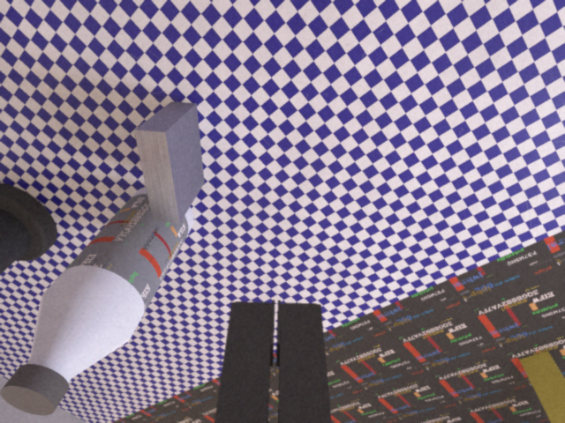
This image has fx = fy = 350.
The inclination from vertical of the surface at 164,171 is 90 degrees.
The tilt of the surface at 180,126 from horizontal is 90 degrees.
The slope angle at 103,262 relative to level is 90 degrees.
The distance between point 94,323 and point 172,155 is 120 millimeters.
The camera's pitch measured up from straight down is 34 degrees.
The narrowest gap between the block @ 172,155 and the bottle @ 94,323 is 15 millimeters.
